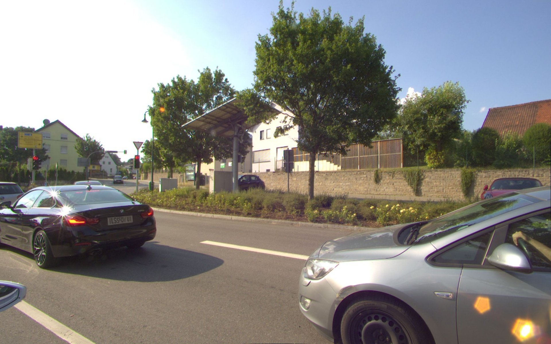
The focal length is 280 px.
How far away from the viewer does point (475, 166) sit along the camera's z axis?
65.0 ft

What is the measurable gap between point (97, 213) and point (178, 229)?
151 inches

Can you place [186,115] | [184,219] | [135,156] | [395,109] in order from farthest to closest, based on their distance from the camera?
1. [135,156]
2. [186,115]
3. [184,219]
4. [395,109]

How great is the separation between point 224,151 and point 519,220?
18082 millimetres

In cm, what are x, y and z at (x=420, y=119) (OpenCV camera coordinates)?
(1007, -390, 1966)

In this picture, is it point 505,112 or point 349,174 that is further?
point 505,112

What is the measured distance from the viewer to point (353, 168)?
27728mm

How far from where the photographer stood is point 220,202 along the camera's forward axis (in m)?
12.9

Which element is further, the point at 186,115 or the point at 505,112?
the point at 505,112

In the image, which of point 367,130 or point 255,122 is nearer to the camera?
point 367,130

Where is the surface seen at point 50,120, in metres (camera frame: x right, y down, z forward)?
(-50.35, -12.27, 62.92)

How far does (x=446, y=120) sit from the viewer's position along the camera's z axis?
2014cm

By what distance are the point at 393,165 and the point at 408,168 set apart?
1376mm

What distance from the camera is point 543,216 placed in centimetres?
178

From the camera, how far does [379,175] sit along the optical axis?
23280 mm

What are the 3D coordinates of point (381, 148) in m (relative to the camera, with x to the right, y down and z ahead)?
(9.63, -2.50, 25.58)

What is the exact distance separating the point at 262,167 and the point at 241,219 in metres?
32.3

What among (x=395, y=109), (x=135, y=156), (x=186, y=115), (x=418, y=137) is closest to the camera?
(x=395, y=109)

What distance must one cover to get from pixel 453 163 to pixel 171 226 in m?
24.6

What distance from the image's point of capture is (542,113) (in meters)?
32.0

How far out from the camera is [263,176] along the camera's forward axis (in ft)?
114

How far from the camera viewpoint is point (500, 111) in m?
36.3

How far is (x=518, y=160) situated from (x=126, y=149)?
2190 inches
